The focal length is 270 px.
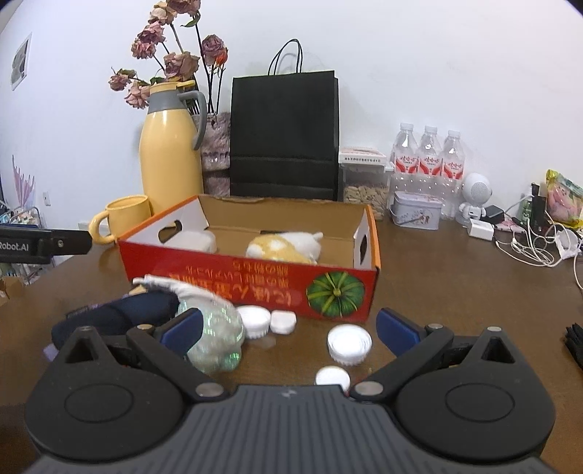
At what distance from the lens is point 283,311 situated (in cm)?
29.4

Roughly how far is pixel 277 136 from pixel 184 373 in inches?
23.33

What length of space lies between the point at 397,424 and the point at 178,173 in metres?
0.568

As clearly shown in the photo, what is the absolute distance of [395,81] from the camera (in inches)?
21.73

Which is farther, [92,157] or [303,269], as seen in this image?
[92,157]

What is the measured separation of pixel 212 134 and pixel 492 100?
731 millimetres

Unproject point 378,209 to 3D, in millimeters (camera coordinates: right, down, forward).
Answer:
(194, -77, 578)

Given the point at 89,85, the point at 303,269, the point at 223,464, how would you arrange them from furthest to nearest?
1. the point at 89,85
2. the point at 303,269
3. the point at 223,464

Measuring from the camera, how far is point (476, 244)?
0.474 meters

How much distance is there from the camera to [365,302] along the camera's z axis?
0.268 meters

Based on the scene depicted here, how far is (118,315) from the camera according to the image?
0.689ft

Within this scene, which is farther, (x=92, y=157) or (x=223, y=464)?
(x=92, y=157)

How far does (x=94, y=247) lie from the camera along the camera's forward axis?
0.462 meters

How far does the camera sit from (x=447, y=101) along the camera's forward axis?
20.91 inches

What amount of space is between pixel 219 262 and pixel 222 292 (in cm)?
4.1

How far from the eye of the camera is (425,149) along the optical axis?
576 mm

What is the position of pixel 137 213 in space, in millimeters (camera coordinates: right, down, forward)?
(-298, -59, 469)

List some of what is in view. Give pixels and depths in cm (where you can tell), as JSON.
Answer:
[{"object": "red box", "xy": [255, 280], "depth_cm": 28.5}, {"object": "shiny clear bag", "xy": [215, 339]}, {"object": "brown table", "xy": [456, 277], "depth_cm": 36.4}, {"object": "yellow-and-white plush", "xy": [284, 248], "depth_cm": 33.1}]
